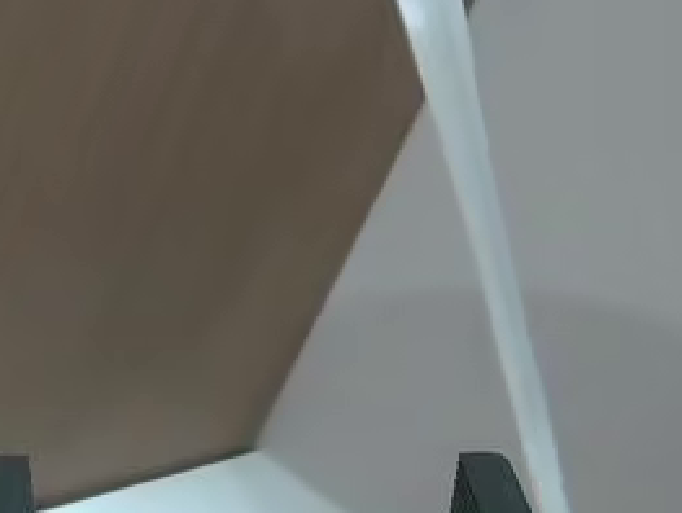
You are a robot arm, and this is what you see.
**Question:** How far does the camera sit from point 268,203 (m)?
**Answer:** About 0.667 metres

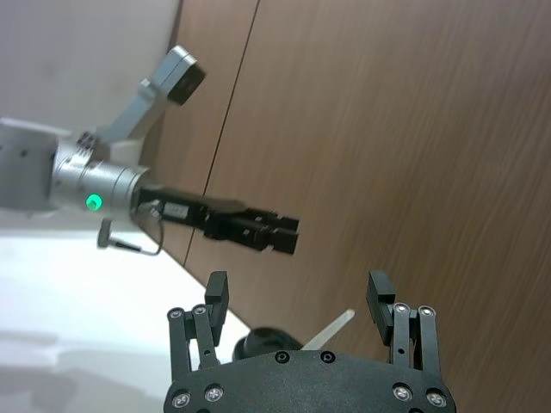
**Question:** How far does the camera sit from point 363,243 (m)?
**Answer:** About 0.463 metres

